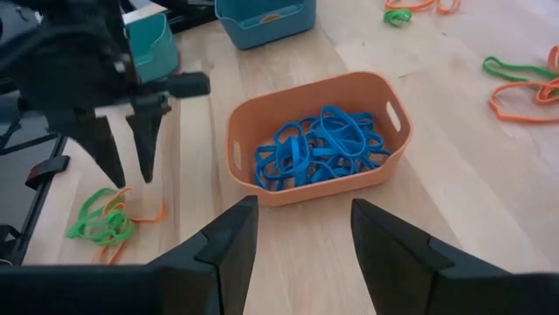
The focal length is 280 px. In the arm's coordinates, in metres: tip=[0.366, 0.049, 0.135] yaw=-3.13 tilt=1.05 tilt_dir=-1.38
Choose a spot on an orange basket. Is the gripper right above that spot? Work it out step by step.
Orange basket: at (358, 91)
Where the gripper would land: (347, 293)
Offset right in the image ≈ 0.039 m
Offset up in the image ≈ 0.175 m
Image right, in the arm's axes = (cos(yaw), sin(yaw)) = (cos(-3.13), sin(-3.13)) = (-1.000, -0.012)
Image up, in the arm's axes = (-sin(yaw), cos(yaw)) = (0.012, -1.000)
Move = offset right × image right + offset up × image up = 0.039 × (-1.000, -0.012) + 0.175 × (0.012, -1.000) = (-0.037, -0.175) m
New position = tip + move = (0.366, 0.049) + (-0.037, -0.175) = (0.329, -0.126) m
Distance to move = √((-0.037)² + (-0.175)²) = 0.179 m
Lined up (within 0.02 m)? 0.179 ≥ 0.02, so no
